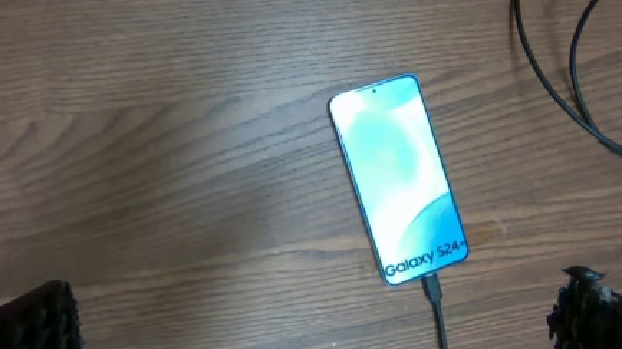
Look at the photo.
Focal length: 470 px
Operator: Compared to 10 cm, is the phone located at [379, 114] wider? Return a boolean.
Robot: false
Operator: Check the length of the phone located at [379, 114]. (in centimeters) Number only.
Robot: 15.7
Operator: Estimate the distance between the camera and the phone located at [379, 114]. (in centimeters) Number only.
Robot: 36.8
